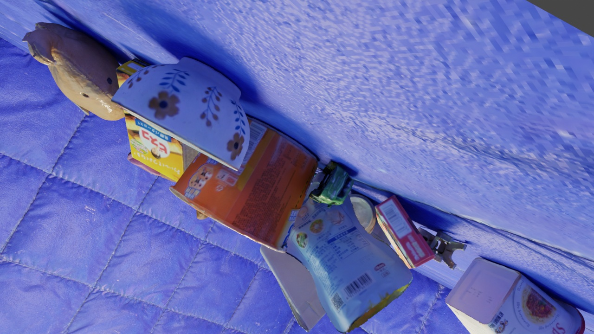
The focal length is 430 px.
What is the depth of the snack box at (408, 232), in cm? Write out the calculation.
Endpoints: (380, 203), (423, 264)
True span ≈ 8.8 cm
Span in the image = sqrt((423 - 380)^2 + (264 - 203)^2) = 75 px
Distance = focal length * true span / span in the image = 430 * 8.8 / 75 = 50.5 cm
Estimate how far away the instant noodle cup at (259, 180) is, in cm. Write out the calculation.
Endpoints: (170, 187), (287, 243)
True span ≈ 15.0 cm
Span in the image = sqrt((287 - 170)^2 + (243 - 187)^2) = 130 px
Distance = focal length * true span / span in the image = 430 * 15.0 / 130 = 49.6 cm
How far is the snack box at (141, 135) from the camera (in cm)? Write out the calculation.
Endpoints: (116, 68), (177, 180)
True span ≈ 15.1 cm
Span in the image = sqrt((177 - 116)^2 + (180 - 68)^2) = 128 px
Distance = focal length * true span / span in the image = 430 * 15.1 / 128 = 50.7 cm
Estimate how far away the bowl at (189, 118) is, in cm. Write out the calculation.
Endpoints: (119, 86), (246, 152)
True span ≈ 11.8 cm
Span in the image = sqrt((246 - 119)^2 + (152 - 86)^2) = 143 px
Distance = focal length * true span / span in the image = 430 * 11.8 / 143 = 35.5 cm
